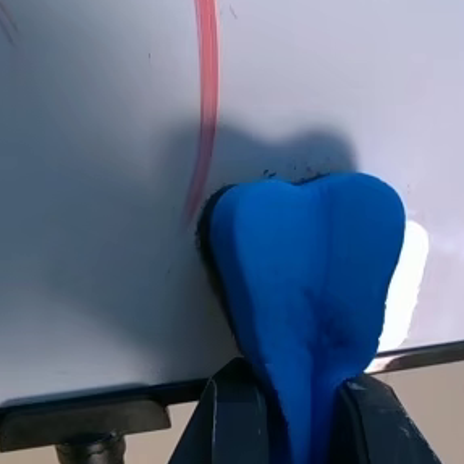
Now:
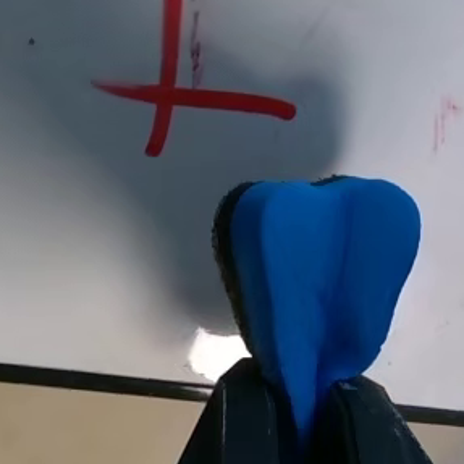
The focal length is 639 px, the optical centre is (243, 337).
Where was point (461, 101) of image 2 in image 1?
[114, 2]
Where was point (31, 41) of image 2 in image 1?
out of view
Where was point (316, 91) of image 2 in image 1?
out of view
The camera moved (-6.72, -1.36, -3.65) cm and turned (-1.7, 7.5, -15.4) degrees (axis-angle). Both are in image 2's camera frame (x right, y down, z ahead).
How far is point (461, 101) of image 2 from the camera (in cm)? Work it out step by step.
Match in image 1: (114, 2)
Lens distortion: small
With the camera's turn undone = (114, 2) rotated by (1.7, -7.5, 15.4) degrees = (124, -67)
Shift in x = 124 - 461 = -337 px
Pixels from centre = 124 - 243 = -119 px
Depth = (focal length · move right - pixels from centre · move ahead) / shift = (639 · (-6.72) - (-119) · (-3.65)) / (-337) = (-4294.08 - 434.35) / (-337) = -4728.43 / (-337) = 14.0 cm
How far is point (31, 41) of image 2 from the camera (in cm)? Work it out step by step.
Match in image 1: out of view, so can't triangulate
Estimated depth ≈ 11.8 cm
